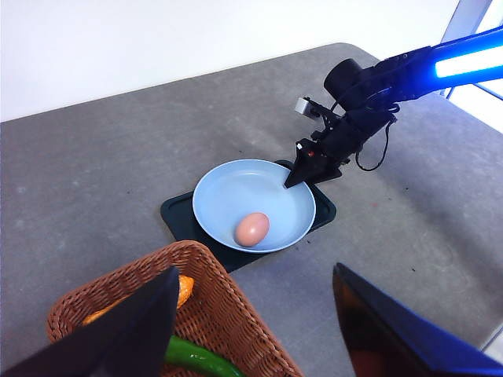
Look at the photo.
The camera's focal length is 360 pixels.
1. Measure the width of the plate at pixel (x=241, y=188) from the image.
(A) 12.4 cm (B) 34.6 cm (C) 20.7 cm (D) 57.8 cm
(C)
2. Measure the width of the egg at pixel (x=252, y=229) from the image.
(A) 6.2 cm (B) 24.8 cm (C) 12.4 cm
(A)
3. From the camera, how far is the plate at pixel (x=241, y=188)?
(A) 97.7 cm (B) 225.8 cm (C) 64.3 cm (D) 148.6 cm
(C)
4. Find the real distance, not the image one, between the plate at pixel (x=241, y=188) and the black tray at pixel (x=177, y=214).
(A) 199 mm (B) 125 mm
(B)
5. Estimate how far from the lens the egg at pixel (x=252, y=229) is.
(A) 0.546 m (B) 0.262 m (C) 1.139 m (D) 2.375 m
(A)
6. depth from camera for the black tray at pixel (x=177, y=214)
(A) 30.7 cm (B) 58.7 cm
(B)
